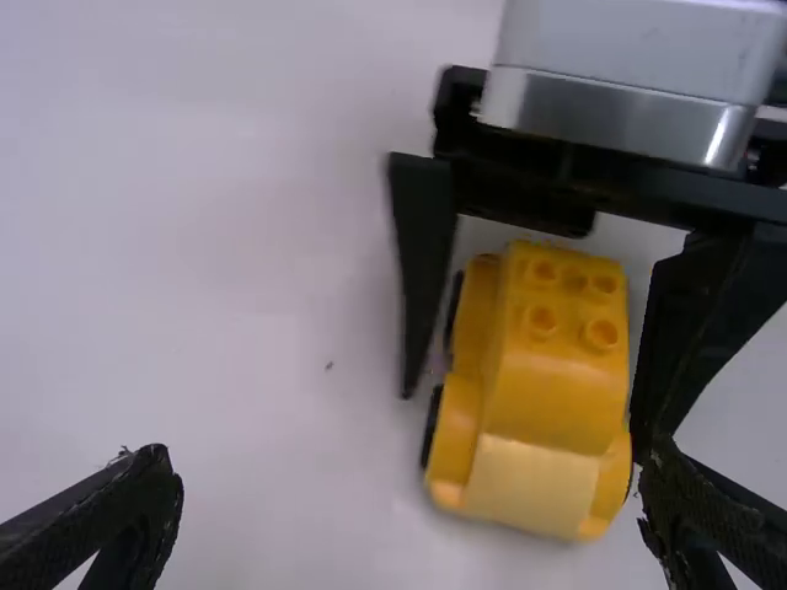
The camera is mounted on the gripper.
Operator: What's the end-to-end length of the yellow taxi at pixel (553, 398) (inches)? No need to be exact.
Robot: approximately 3 in
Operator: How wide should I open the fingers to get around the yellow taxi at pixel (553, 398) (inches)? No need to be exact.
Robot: approximately 2 in
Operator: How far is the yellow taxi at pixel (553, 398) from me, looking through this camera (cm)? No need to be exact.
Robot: approximately 12 cm
